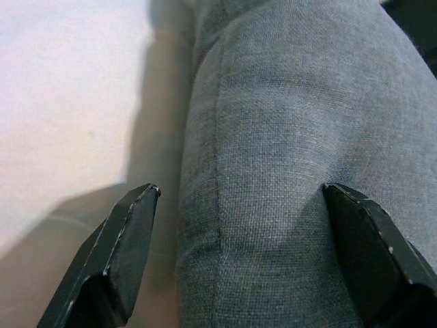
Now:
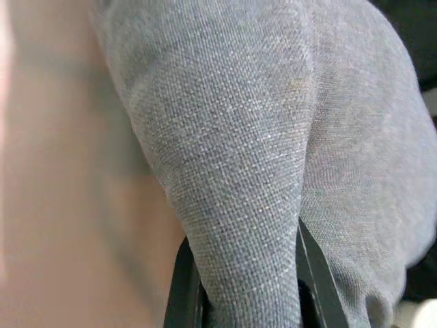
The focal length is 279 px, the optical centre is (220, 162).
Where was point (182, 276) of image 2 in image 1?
on the gripper
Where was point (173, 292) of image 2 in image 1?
on the gripper
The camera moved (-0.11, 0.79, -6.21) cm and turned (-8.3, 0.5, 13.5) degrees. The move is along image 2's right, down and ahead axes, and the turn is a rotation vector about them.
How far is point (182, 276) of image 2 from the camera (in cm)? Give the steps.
In image 1: it moves with the camera, so can't triangulate
Depth by eye ≈ 6.7 cm
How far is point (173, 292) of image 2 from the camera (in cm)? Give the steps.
In image 1: it moves with the camera, so can't triangulate
Depth by eye ≈ 6.5 cm
